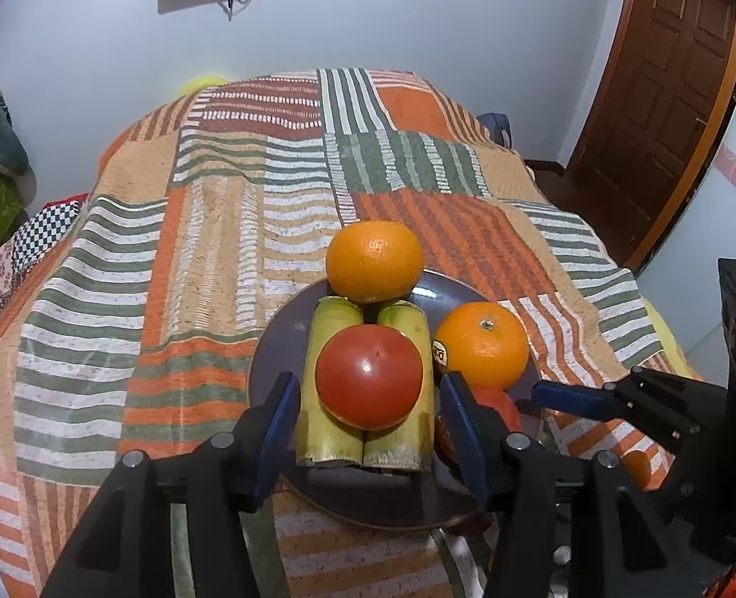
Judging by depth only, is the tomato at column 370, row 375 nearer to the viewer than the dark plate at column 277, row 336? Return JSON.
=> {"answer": true}
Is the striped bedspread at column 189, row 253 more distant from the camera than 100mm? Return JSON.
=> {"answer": true}
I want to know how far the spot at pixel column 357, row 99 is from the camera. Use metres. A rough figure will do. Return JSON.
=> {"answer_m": 0.46}
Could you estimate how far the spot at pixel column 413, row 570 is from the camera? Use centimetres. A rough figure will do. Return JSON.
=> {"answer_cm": 12}
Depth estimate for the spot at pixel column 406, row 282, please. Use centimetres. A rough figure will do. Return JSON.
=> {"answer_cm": 21}
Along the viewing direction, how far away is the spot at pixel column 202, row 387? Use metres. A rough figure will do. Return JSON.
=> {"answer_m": 0.18}
